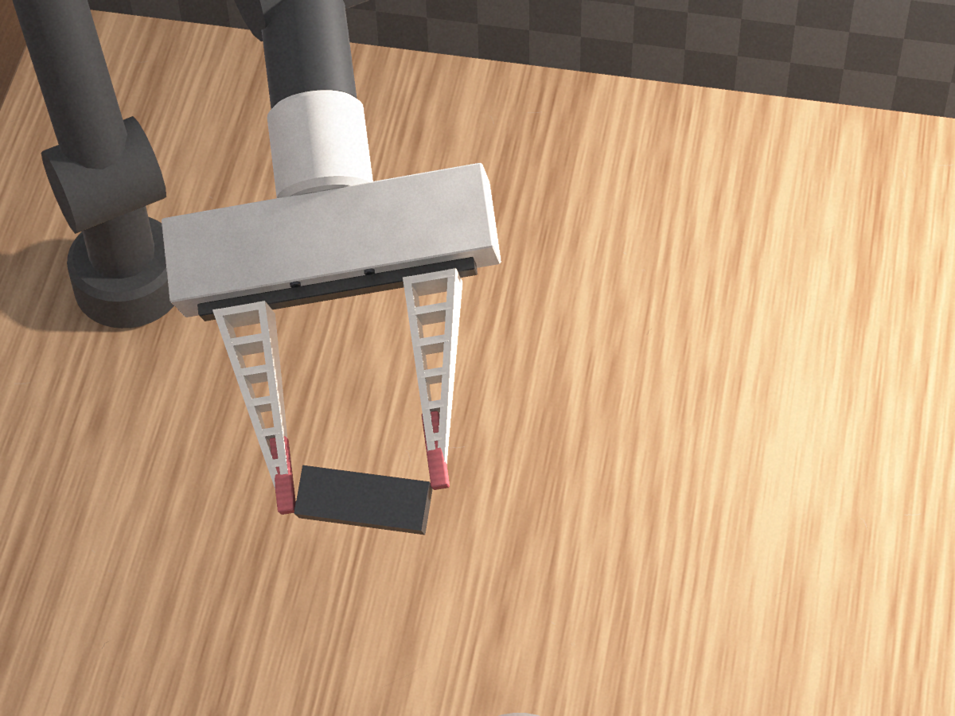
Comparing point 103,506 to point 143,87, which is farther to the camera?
point 143,87

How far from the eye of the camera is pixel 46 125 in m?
1.525

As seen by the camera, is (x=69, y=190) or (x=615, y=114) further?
(x=615, y=114)

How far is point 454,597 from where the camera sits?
1312 millimetres

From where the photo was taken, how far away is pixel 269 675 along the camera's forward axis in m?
1.285

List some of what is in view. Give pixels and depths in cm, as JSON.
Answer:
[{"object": "block", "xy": [364, 500], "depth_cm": 102.3}]

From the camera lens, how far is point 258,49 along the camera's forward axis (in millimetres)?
1561

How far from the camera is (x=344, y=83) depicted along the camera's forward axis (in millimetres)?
1069

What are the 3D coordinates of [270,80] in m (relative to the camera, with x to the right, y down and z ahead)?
(-0.095, -0.128, 1.074)

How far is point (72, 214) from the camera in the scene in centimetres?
133.5

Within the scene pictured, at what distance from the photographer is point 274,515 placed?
1346 mm

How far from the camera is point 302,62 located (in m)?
1.063

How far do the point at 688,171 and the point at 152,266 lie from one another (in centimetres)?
34.7

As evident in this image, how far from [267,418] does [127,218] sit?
143mm

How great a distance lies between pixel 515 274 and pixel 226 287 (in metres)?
0.420

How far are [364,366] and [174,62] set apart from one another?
28.5 centimetres

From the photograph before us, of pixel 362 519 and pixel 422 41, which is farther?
pixel 422 41

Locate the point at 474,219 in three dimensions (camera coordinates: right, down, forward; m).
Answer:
(-0.001, -0.062, 1.040)
